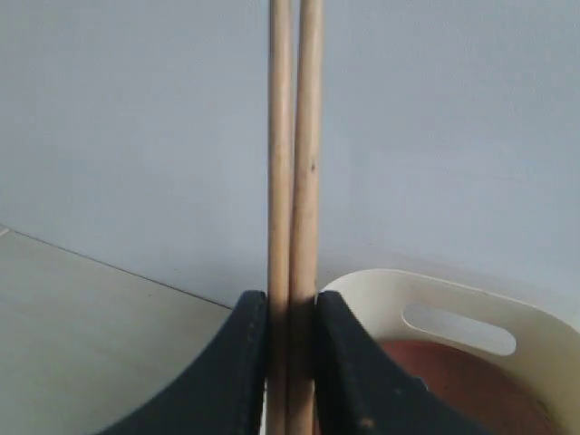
Q1. I'd like the distance from the camera to pixel [420, 318]. Use mm.
A1. About 351 mm.

Q2. Range to pixel [78, 391], in mm?
A2. About 440 mm.

Q3. From where this photo was taken, how far away is pixel [223, 159], in mm?
A3. About 382 mm.

Q4. Report the depth value at pixel [399, 175]. Use mm.
A4. About 306 mm.

Q5. Estimate the distance that separates pixel [78, 391] and pixel [420, 318]. Use mm.
A5. About 334 mm.

Q6. What's the extra depth of pixel [78, 51] beyond pixel [263, 374], in mm?
A6. About 298 mm.

Q7. Tell me the distance from the camera to pixel [114, 205]. Use mm.
A7. About 507 mm.

